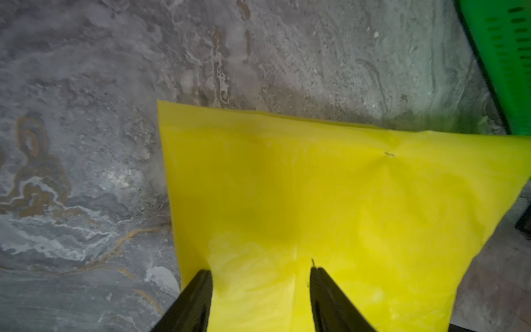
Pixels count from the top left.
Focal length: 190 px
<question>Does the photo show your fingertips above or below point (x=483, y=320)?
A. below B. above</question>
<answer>B. above</answer>
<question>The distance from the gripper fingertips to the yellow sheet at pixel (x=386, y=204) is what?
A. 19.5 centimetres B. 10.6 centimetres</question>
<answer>B. 10.6 centimetres</answer>
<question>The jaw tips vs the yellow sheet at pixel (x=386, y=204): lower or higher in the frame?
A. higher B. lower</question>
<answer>B. lower</answer>
